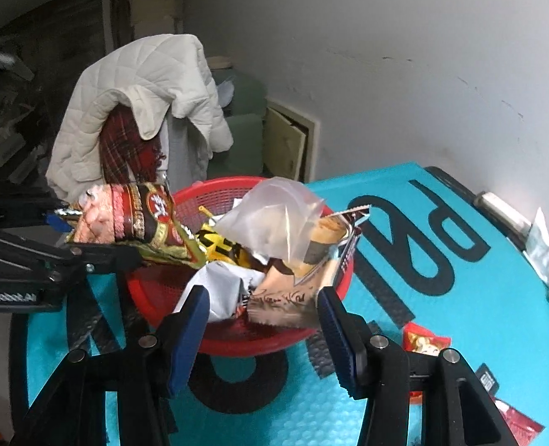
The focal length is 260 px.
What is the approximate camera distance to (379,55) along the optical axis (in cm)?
49.4

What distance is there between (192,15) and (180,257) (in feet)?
8.91

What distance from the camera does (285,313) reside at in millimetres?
145

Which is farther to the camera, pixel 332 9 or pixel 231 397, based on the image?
pixel 332 9

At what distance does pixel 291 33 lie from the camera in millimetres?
751

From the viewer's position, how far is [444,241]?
0.924ft

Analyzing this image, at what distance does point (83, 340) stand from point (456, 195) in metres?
0.56

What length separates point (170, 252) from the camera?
0.493ft

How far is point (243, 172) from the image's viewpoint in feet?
3.68

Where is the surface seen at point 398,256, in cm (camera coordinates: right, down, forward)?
(14.0, 3.7, 26.3)

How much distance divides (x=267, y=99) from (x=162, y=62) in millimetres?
634

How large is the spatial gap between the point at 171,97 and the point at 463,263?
63.7 cm

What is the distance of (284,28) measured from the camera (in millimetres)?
771

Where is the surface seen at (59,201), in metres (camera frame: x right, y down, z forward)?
(-0.156, -0.016, 0.137)

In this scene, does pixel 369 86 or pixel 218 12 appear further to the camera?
pixel 218 12

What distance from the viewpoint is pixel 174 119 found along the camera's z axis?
57.1 centimetres

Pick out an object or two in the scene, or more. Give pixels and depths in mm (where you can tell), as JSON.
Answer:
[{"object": "cream quilted jacket", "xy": [136, 99], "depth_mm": 513}, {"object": "red packet", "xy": [427, 342], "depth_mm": 151}, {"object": "tan wrapper", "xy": [290, 298], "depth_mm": 145}, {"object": "red basket", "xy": [169, 294], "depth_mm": 193}, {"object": "turquoise mat", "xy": [456, 315], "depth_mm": 203}, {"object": "clear plastic bag", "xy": [277, 215]}]

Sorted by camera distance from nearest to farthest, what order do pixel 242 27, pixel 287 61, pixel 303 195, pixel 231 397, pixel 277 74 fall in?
pixel 231 397 < pixel 303 195 < pixel 287 61 < pixel 277 74 < pixel 242 27
